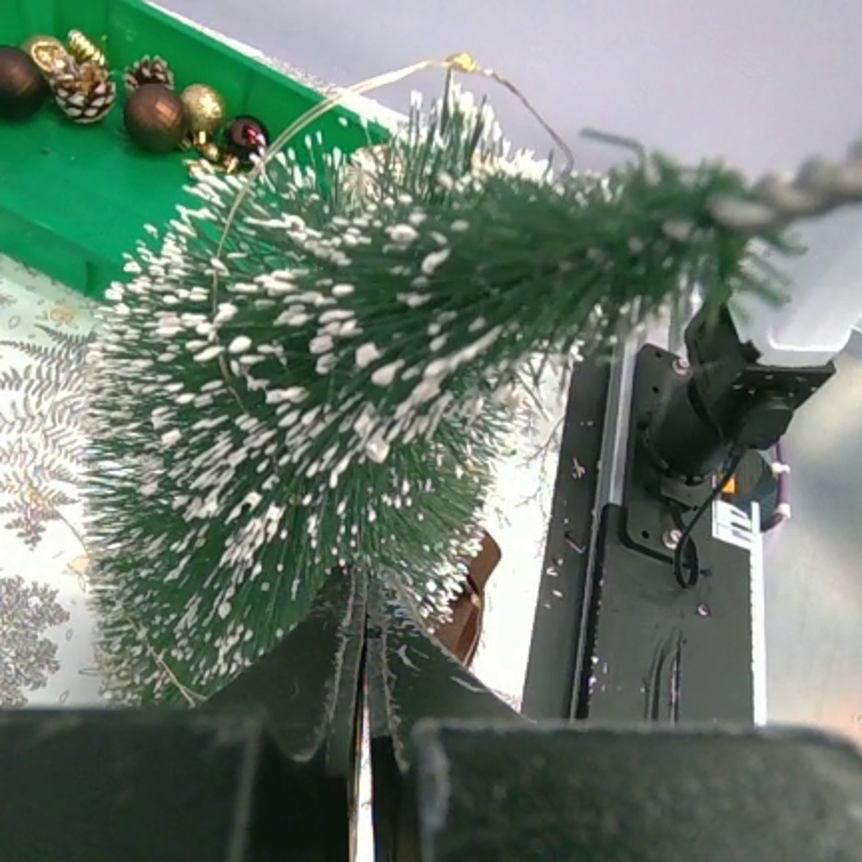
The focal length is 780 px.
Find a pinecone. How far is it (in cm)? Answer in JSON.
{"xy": [84, 90], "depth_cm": 56.7}
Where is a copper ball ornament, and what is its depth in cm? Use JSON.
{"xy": [156, 120], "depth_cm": 57.2}
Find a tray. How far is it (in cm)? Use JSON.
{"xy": [48, 190], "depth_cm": 55.2}
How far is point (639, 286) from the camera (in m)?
0.117
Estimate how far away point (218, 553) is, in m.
0.176
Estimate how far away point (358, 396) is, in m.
0.144
